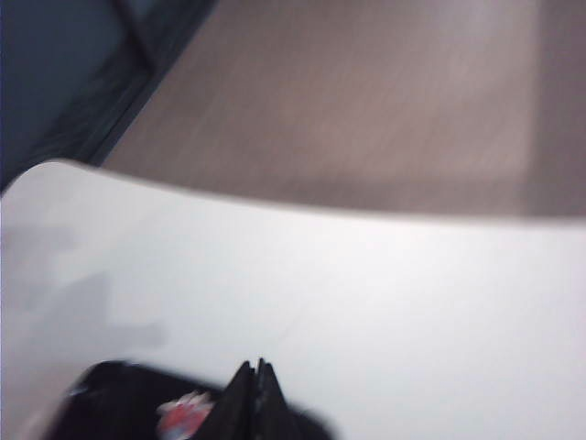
> is the spot at pixel (199, 38) more distant from the lens than the remote control @ (110, 403)
yep
> is the spot at pixel (554, 149) more distant from the lens than the spot at pixel (304, 65)
nope
> is the spot at pixel (290, 23) more distant from the lens than the spot at pixel (551, 49)
yep
> is the spot at pixel (162, 95) more distant from the lens than the spot at pixel (34, 394)
yep
